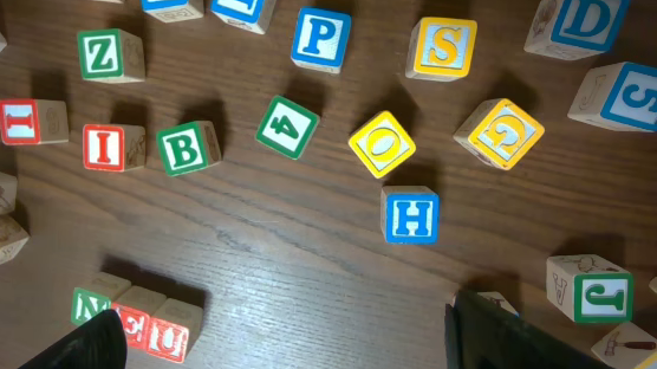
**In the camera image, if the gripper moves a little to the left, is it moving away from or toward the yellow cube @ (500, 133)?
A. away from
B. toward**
A

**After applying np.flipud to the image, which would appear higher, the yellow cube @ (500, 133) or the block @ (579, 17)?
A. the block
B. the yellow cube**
B

